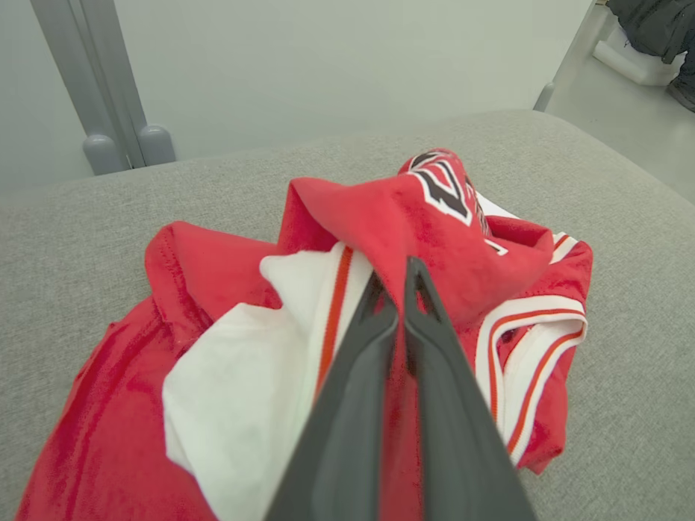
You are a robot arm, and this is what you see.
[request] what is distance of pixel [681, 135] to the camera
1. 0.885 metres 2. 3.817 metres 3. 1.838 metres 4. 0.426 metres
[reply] 3
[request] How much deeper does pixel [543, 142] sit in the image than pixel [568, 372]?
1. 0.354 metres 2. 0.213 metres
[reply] 2
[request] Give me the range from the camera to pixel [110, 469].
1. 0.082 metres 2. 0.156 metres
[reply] 2
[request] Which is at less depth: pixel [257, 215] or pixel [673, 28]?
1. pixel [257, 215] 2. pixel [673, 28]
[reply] 1
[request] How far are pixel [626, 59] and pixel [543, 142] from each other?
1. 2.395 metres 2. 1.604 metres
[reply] 1
